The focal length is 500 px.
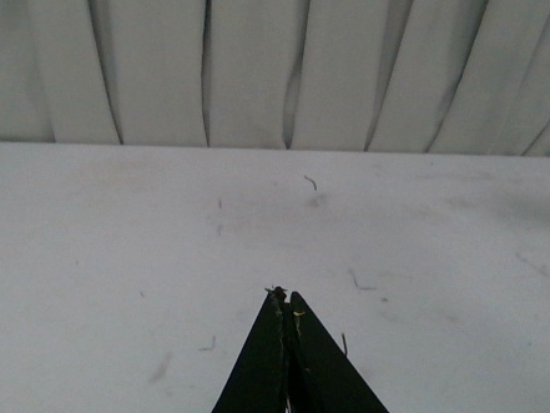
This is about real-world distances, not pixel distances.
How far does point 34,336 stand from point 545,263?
0.519 m

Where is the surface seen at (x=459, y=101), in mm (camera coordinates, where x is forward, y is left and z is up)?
(665, -240, 137)

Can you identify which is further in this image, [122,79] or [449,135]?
[449,135]

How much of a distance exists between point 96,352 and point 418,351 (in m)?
0.275

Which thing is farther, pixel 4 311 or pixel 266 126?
pixel 266 126

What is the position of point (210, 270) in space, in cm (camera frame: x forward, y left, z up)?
(50.8, 6.7, -6.5)

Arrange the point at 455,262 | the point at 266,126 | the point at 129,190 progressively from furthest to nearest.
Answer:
the point at 266,126, the point at 129,190, the point at 455,262

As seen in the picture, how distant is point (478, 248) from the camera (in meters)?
0.571

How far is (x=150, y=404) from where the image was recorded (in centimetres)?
37.8

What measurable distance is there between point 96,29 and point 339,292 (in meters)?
0.417

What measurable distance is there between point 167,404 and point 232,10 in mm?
422

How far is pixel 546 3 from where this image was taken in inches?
22.70

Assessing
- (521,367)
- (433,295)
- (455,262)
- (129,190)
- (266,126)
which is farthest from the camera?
(266,126)

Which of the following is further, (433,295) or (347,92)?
(347,92)

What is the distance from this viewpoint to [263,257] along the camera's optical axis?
1.742ft

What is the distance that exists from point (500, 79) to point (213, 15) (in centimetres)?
36.5

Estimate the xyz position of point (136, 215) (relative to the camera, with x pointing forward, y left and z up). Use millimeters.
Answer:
(573, 162, -10)

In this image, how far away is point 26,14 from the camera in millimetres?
569

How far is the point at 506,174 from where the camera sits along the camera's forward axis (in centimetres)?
70.7

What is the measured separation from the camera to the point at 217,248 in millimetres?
537

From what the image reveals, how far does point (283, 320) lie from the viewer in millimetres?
89

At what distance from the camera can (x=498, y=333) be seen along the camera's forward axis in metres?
0.469

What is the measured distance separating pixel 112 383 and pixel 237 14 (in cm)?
41.4
